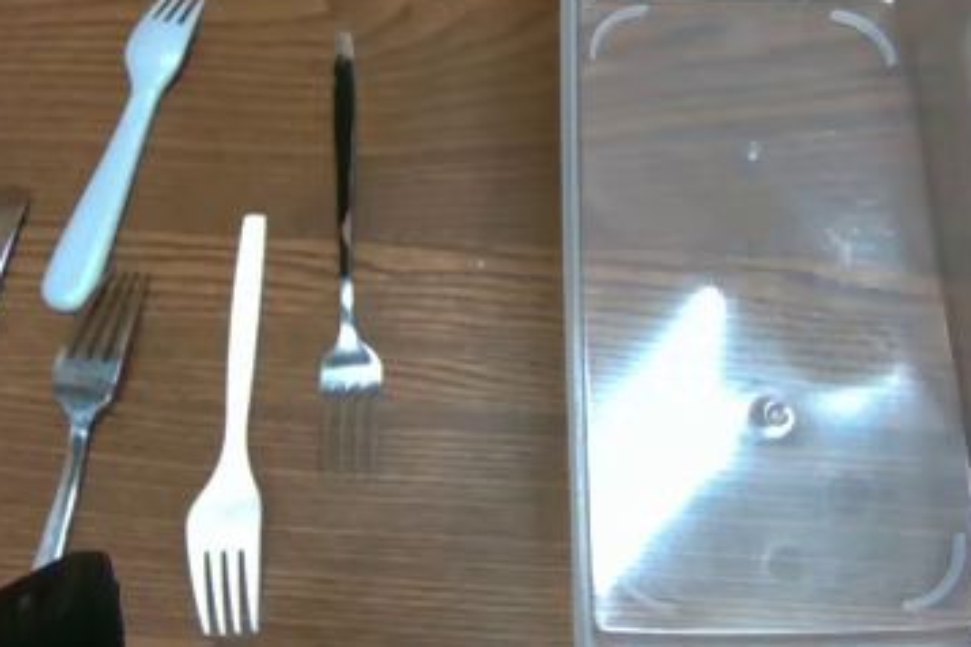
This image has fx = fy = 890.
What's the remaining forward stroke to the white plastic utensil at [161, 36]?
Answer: 33.1 cm
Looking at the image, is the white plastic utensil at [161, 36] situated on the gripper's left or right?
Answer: Left
